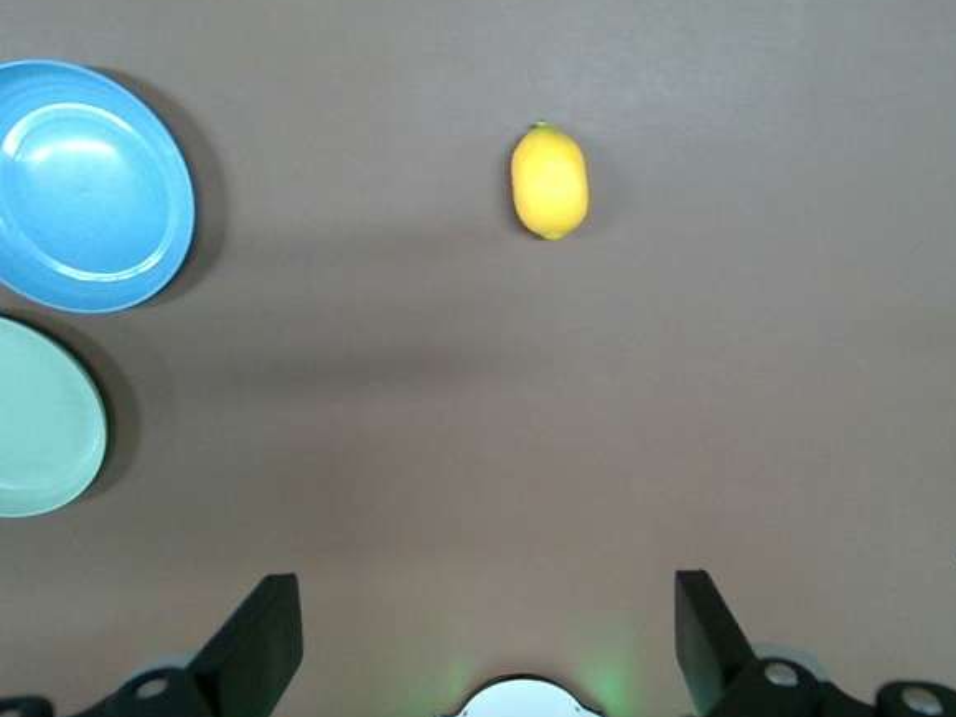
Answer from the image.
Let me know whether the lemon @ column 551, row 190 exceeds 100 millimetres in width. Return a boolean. false
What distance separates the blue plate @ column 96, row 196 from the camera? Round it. 21 inches
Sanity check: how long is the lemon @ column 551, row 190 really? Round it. 4 inches
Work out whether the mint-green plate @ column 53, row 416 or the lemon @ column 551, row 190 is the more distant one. the mint-green plate
